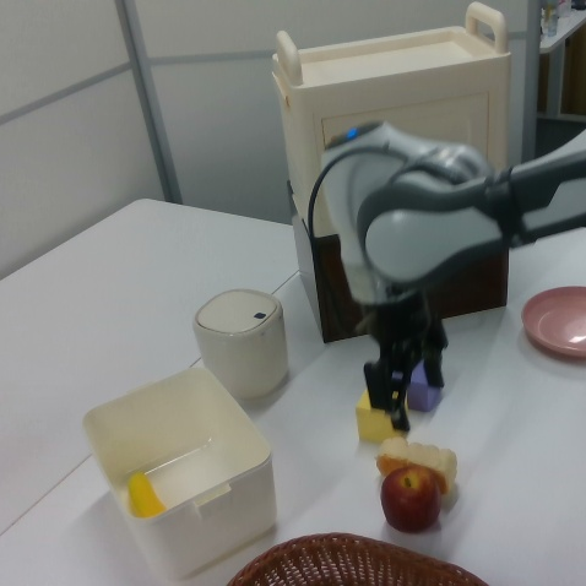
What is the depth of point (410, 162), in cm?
74.2
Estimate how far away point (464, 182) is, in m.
0.706
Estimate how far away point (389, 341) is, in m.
0.839
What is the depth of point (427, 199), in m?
0.647
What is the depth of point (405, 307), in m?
0.821
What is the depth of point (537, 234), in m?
0.623
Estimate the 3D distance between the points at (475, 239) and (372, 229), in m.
0.092
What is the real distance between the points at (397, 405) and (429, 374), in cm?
10.3
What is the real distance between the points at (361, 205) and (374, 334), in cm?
16.1
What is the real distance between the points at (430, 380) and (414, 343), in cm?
9.0
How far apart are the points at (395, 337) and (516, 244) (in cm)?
24.0
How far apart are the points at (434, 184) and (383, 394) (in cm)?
26.5
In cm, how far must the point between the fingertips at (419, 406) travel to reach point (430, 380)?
4.4
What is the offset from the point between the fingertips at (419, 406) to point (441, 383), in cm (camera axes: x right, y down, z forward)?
3.0, -2.6, 2.1
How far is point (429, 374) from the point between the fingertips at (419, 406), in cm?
4.7
